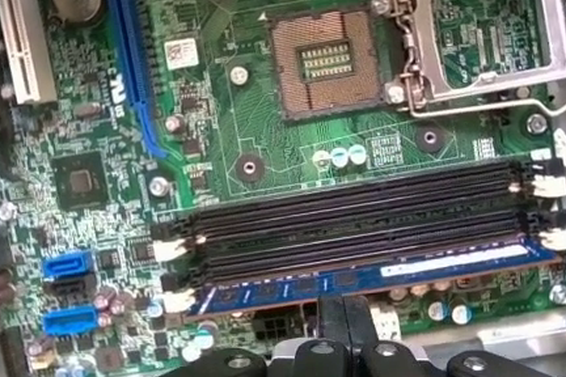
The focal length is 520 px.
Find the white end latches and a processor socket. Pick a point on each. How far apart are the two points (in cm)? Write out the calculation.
White end latches: pixel (550, 242), depth ≈ 19.5 cm
Processor socket: pixel (321, 64), depth ≈ 21.0 cm
Offset in the image plane ≈ 11.1 cm
Depth offset = 21.0 - 19.5 = 1.5 cm
Straight-line distance = √(offset in the image plane² + depth offset²) = √(11.1² + 1.5²) = 11.2 cm
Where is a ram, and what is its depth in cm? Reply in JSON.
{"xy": [410, 271], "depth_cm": 18.7}
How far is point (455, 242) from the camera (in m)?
0.209
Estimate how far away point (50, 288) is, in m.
0.220
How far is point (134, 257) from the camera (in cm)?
22.0
